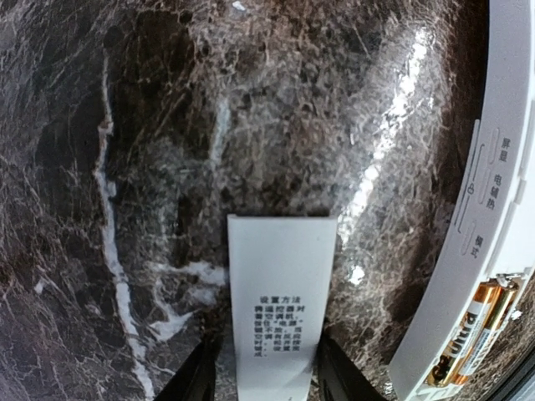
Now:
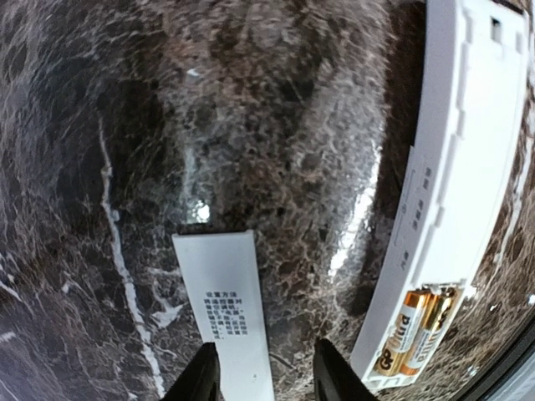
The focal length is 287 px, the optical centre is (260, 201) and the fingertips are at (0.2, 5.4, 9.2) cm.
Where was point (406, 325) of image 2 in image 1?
[472, 324]
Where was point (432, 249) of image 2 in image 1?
[511, 230]
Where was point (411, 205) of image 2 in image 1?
[482, 182]
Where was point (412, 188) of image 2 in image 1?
[482, 164]
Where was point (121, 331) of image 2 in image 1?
[108, 344]
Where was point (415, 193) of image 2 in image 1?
[487, 168]
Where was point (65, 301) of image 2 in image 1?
[38, 304]
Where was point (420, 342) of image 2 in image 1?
[479, 344]
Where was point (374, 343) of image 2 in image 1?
[428, 350]
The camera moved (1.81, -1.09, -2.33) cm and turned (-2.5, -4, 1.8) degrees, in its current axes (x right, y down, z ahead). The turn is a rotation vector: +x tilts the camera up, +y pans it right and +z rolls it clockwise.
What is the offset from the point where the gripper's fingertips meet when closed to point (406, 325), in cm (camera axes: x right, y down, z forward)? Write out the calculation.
Same point in image 1: (472, 324)
Lens distortion: too large to triangulate
Depth by eye ≈ 8.4 cm
Right of the camera ≈ 5.1 cm
Down from the camera ≈ 4.3 cm
Offset = (right, down, depth) − fingertips = (5.1, 4.3, 8.4) − (0.2, 5.4, 9.2) = (4.9, -1.1, -0.8) cm
Between the fingers? maybe
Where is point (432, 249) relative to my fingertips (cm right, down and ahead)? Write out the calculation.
Same point in image 1: (511, 230)
Lens distortion: too large to triangulate
Depth by eye ≈ 7.3 cm
Right of the camera ≈ 5.1 cm
Down from the camera ≈ 1.4 cm
Offset = (right, down, depth) − fingertips = (5.1, 1.4, 7.3) − (0.2, 5.4, 9.2) = (4.9, -4.0, -1.9) cm
Between the fingers? no
